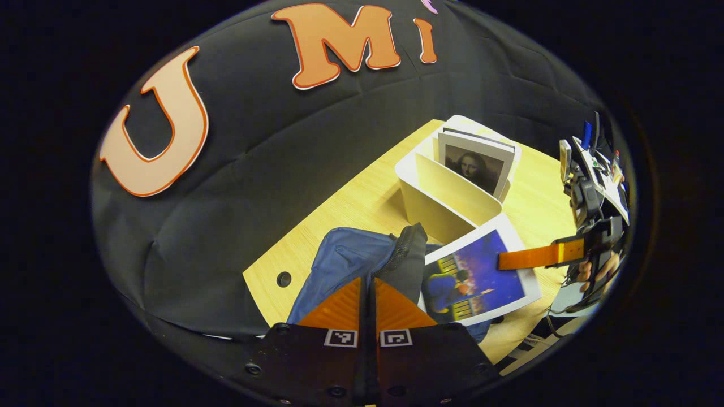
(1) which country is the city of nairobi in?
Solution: nairobi is in kenya.
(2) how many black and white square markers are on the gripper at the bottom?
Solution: two
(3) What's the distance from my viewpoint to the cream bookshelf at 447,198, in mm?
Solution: 422
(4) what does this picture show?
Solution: it's a fisheye view of a wooden table with a white holder, a dark blue bag-like item and a colourful print, with orange gripper fingers reaching in.
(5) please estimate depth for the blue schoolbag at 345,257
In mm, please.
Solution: 353
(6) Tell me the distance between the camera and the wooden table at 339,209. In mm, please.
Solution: 561
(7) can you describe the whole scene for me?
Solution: a light wooden table stands against a black cloth backdrop with big decorative letters on it. on the table there's a white divided holder with a picture inside, some dark blue fabric that looks like a bag, and a colourful print being held by an orange-tipped gripper. more gripper fingers with square markers poke in at the bottom.
